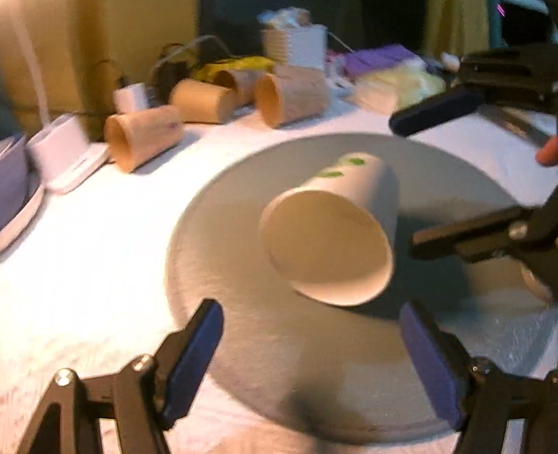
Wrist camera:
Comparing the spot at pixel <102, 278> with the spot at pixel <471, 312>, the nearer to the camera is the spot at pixel <471, 312>.
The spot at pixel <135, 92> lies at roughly 35.7 centimetres from the camera.
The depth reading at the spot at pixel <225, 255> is 20.6 centimetres.
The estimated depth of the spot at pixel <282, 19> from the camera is 46.0 centimetres.
